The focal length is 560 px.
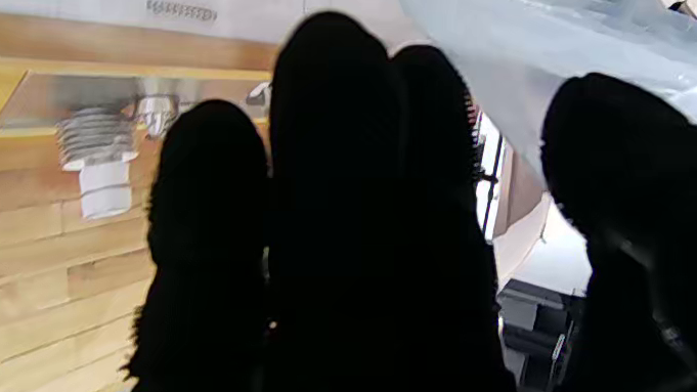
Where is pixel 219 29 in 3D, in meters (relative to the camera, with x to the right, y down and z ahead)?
(-0.134, -0.178, 0.605)

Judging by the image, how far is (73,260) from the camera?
0.50 meters

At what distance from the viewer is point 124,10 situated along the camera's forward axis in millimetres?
511

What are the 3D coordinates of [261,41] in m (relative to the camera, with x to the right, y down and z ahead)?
(-0.098, -0.180, 0.656)

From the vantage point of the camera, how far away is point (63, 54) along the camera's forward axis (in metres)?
0.47

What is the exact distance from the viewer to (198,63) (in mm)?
586

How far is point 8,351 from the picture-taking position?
461 mm

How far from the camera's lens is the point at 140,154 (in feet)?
1.77

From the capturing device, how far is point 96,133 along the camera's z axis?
50.5 centimetres

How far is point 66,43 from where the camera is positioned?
0.47 meters

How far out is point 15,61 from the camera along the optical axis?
1.466 ft
